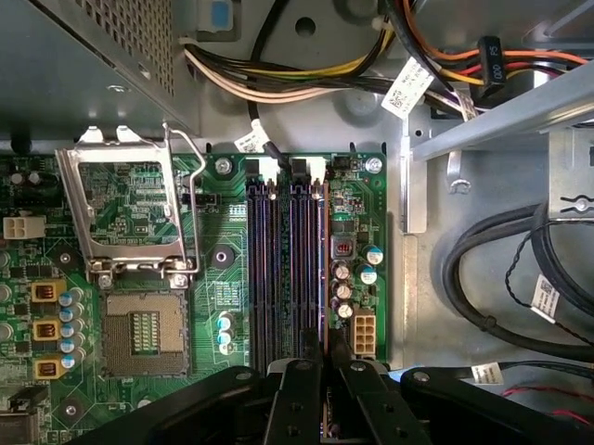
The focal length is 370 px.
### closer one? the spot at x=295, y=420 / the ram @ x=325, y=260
The spot at x=295, y=420

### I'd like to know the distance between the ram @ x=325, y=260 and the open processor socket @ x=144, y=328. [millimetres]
94 mm

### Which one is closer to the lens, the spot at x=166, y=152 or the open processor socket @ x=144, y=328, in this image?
The spot at x=166, y=152

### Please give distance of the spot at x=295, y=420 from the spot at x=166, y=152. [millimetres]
112 mm

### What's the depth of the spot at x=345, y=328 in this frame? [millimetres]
174 mm

